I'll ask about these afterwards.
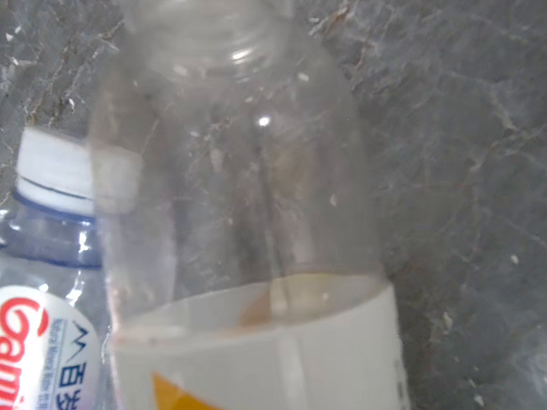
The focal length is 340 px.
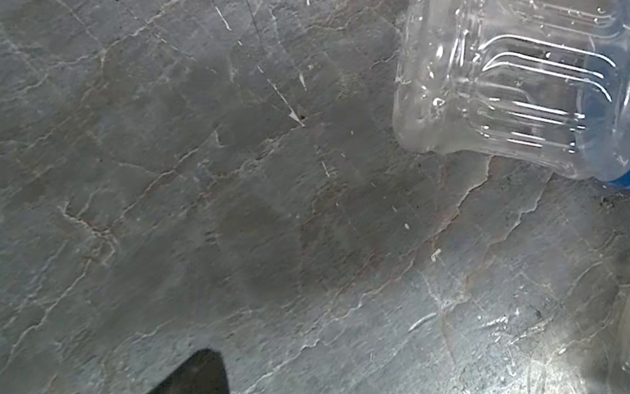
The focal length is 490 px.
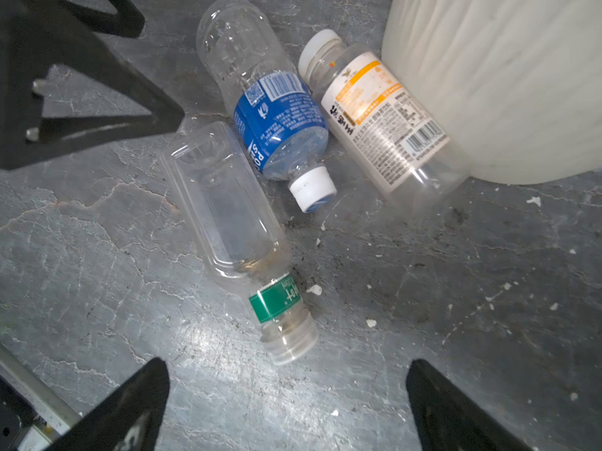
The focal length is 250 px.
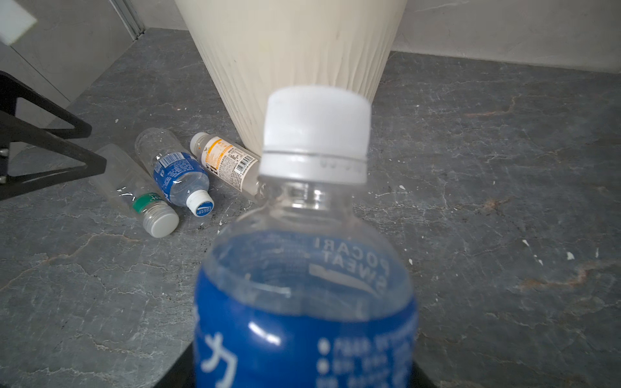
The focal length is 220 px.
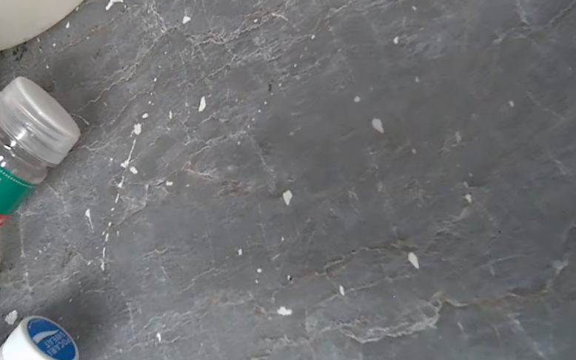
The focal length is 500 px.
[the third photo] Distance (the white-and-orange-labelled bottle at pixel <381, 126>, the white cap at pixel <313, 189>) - 2.4 inches.
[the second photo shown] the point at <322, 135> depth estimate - 7.1 inches.
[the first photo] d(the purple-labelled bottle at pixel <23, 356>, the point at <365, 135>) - 4.4 inches.
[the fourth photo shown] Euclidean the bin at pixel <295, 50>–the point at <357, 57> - 2.4 inches.
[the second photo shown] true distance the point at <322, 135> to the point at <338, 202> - 0.9 inches.
